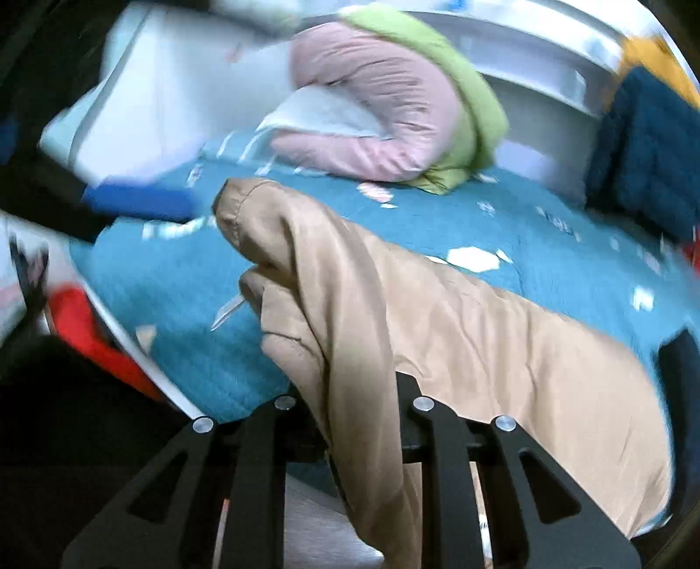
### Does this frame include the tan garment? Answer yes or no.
yes

